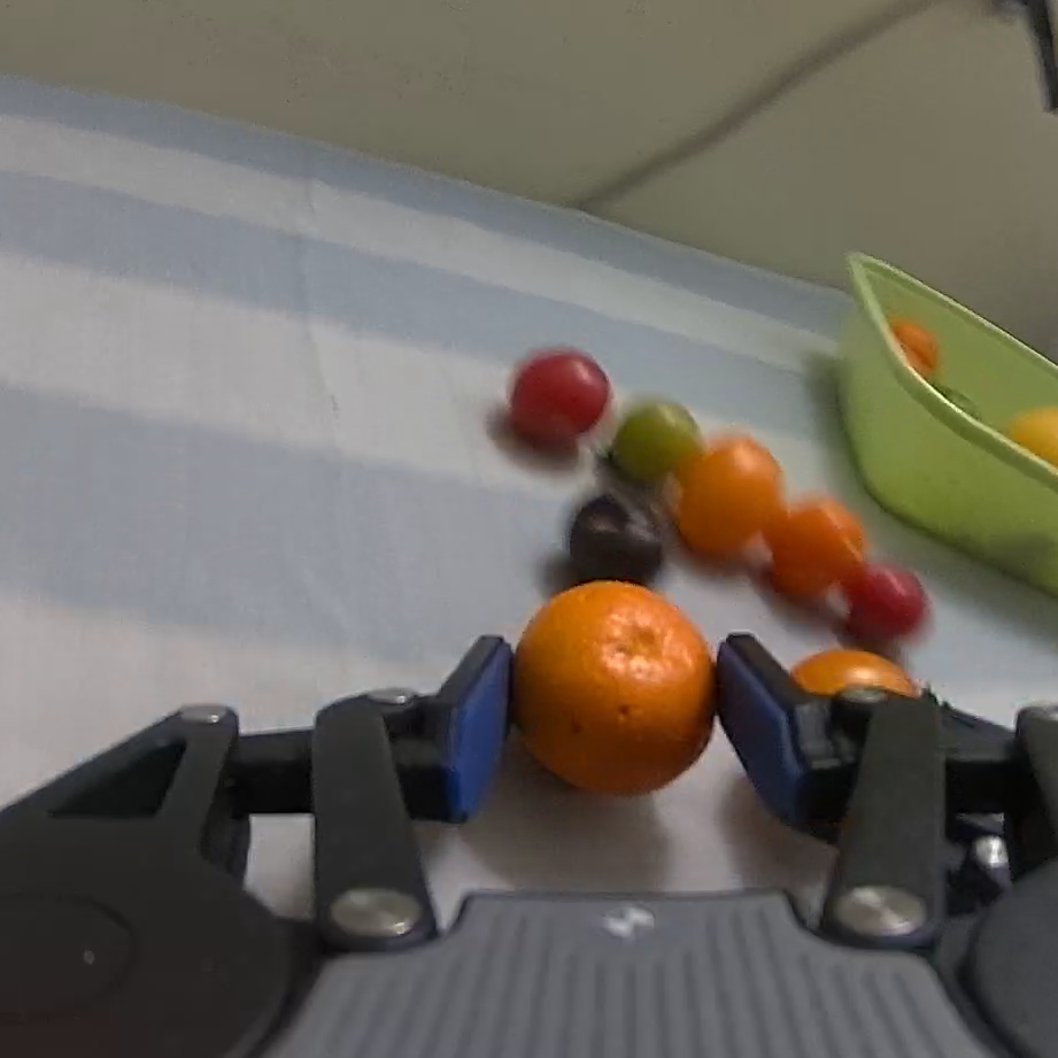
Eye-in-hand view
the red fruit at [558, 391] breadth: 2.9 centimetres
the orange tomato at [731, 489] physical width: 3.4 centimetres
estimated 3D distance, the orange tomato at [731, 489] to the red fruit at [558, 391]: 5.5 centimetres
viewer distance to the orange tomato at [731, 489]: 23.5 centimetres
front-most of the red fruit at [558, 391], the light green bowl at [935, 463]: the red fruit
the striped cloth at [86, 417] depth estimate: 17.5 centimetres
